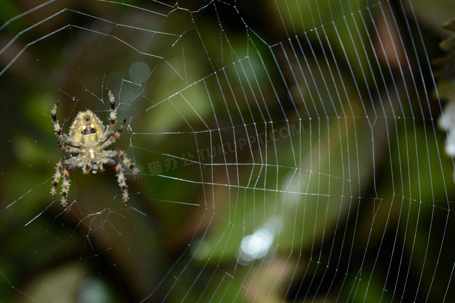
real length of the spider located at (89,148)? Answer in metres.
0.027 metres
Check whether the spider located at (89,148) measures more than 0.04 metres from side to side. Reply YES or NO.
NO
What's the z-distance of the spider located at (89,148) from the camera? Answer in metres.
0.098 metres
